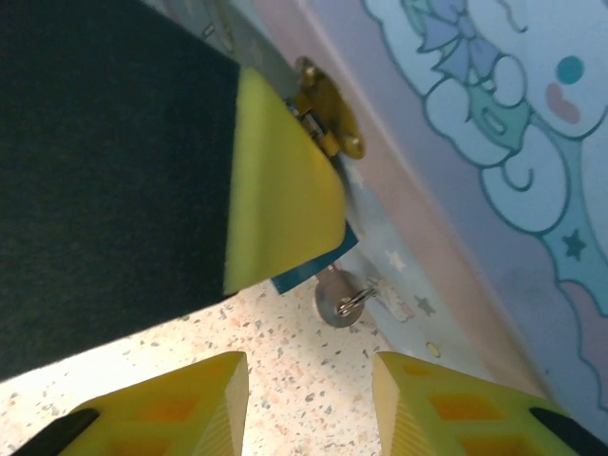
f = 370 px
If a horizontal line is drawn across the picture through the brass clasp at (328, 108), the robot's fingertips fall below it.
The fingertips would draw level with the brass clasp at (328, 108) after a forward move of 1.0 cm.
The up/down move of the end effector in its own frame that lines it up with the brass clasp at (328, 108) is 6.1 cm up.
